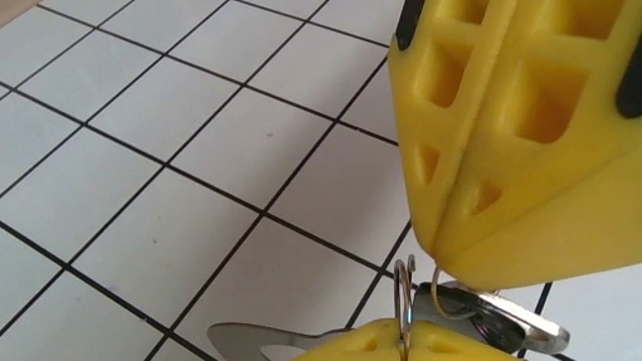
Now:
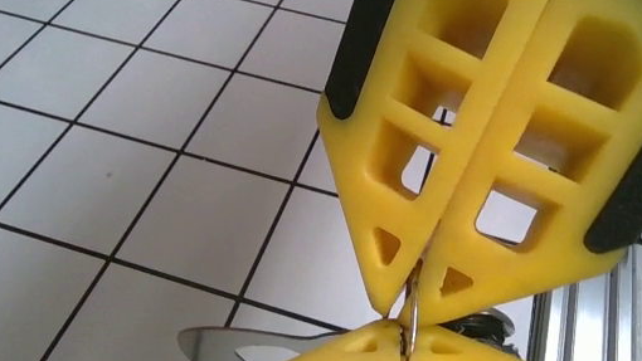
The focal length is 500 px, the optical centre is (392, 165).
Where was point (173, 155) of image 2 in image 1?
[329, 123]
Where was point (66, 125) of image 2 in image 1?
[237, 86]
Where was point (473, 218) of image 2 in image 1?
moved
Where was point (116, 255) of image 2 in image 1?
[269, 210]
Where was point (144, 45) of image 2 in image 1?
[311, 20]
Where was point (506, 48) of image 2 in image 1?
moved
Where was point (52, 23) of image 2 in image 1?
out of view
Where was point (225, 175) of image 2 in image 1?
[377, 147]
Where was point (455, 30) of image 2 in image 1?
moved
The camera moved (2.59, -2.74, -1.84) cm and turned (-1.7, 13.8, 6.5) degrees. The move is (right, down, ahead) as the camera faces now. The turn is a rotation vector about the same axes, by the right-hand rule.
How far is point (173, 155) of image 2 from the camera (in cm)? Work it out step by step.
In image 1: (329, 123)
Lens distortion: small
With the camera's turn undone = (329, 123) rotated by (1.7, -13.8, -6.5) degrees = (194, 120)
Disparity in y = 120 - 155 = -35 px
Pixels from centre = 120 - 165 = -45 px
Depth = (focal length * move down - pixels from centre * move ahead) / disparity = (500 * (-2.74) - (-45) * (-1.84)) / (-35) = (-1370 - 82.8) / (-35) = -1452.8 / (-35) = 41.5 cm
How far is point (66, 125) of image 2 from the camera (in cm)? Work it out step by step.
In image 1: (237, 86)
Lens distortion: small
With the camera's turn undone = (237, 86) rotated by (1.7, -13.8, -6.5) degrees = (80, 88)
Disparity in y = 88 - 125 = -37 px
Pixels from centre = 88 - 165 = -77 px
Depth = (focal length * move down - pixels from centre * move ahead) / disparity = (500 * (-2.74) - (-77) * (-1.84)) / (-37) = (-1370 - 141.68) / (-37) = -1511.68 / (-37) = 40.9 cm
